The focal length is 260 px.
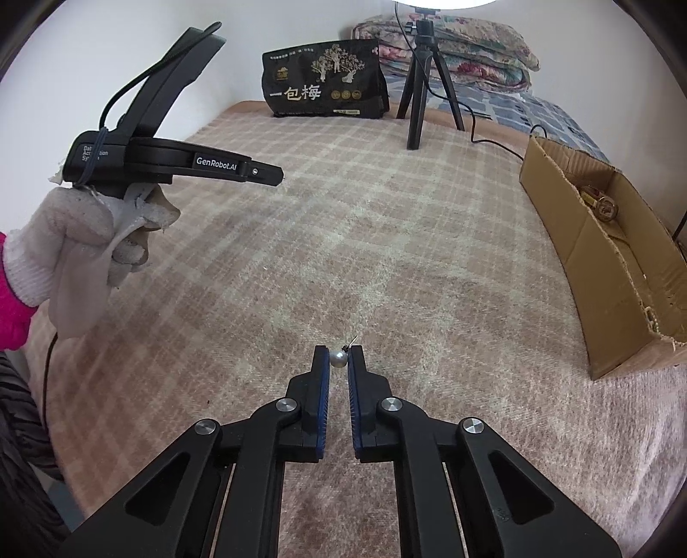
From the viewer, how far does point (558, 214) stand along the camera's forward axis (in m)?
0.164

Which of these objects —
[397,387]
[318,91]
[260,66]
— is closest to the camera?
[397,387]

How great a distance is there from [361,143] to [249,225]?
19.6 cm

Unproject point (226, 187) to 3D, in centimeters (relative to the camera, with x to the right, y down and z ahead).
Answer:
(-13.2, -11.5, 27.8)

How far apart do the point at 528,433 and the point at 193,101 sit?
29.16 inches

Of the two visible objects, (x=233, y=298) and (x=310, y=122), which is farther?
(x=310, y=122)

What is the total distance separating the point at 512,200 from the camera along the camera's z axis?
0.221 meters

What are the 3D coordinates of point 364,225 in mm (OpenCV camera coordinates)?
(22, -49, 210)

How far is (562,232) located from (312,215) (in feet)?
0.731

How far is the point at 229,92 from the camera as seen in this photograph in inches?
19.61

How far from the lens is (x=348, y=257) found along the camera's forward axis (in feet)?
0.625

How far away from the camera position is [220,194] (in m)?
0.270

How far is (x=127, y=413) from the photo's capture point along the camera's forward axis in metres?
0.129

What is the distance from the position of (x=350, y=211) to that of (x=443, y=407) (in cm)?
17.0

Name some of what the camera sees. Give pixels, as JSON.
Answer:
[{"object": "open cardboard box", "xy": [601, 257]}]

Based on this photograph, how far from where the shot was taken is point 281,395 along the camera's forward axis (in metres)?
0.136

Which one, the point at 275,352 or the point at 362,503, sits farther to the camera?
the point at 275,352

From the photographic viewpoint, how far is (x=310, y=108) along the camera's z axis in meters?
0.400
